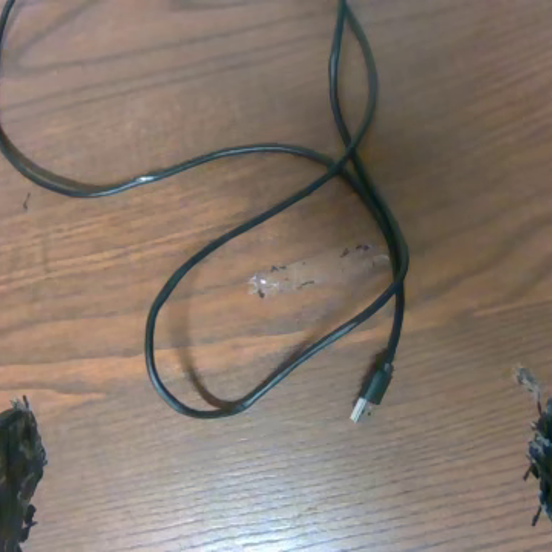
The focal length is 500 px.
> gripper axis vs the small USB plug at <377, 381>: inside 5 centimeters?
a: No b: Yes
a
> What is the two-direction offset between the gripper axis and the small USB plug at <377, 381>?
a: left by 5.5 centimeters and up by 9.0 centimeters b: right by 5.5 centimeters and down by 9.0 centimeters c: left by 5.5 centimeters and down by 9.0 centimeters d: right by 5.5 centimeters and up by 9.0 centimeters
b
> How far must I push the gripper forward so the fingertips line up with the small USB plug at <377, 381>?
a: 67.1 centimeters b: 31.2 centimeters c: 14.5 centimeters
c
